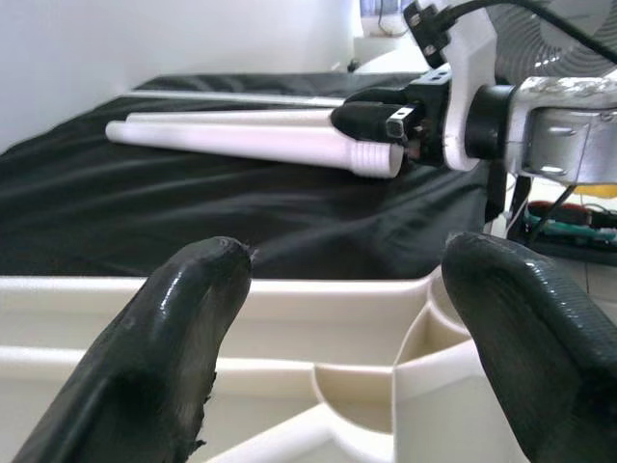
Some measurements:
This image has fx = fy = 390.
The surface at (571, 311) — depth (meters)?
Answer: 0.061 m
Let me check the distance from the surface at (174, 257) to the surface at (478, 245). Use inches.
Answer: 2.5 in
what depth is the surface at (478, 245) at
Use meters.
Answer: 0.084 m
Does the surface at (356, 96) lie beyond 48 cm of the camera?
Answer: nope
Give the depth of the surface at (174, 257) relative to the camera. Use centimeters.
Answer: 8.2 cm
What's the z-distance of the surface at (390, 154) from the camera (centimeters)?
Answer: 32.2 cm
